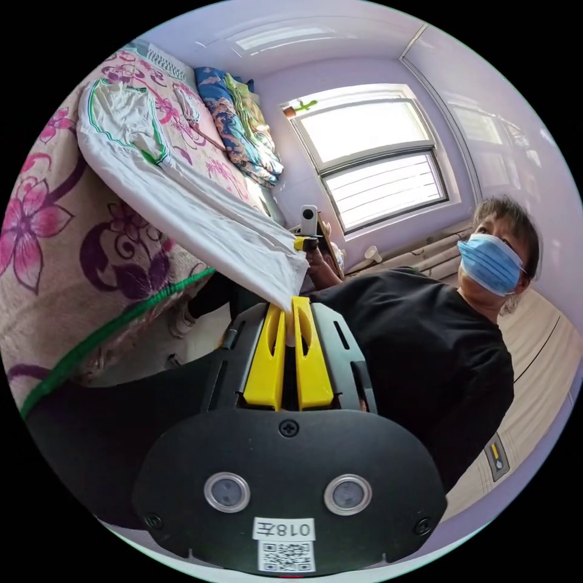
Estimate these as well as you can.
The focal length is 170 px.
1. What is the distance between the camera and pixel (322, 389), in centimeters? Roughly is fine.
6 centimeters
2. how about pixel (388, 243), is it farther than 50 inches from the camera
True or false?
True
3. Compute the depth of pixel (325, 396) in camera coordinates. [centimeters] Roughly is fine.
6 centimeters
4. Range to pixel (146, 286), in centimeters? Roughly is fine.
21 centimeters
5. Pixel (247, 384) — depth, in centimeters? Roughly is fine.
7 centimeters
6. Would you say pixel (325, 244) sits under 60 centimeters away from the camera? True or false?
False
